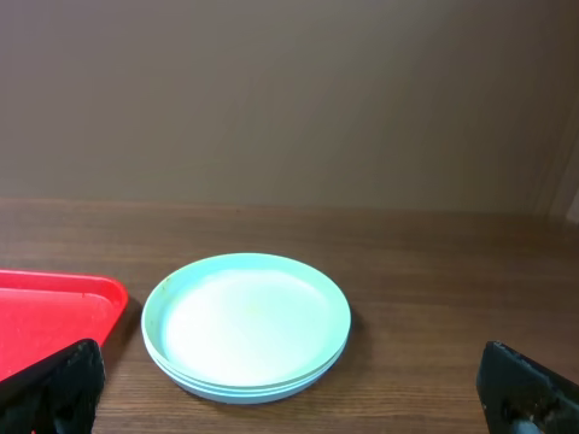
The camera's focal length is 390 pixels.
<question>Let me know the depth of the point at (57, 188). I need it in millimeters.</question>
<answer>602</answer>
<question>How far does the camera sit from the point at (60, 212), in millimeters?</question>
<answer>560</answer>
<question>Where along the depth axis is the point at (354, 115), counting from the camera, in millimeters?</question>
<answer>576</answer>
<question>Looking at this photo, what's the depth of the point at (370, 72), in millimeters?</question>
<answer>551</answer>
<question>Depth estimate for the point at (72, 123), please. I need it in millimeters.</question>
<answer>561</answer>
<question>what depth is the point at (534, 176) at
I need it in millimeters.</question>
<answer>632</answer>
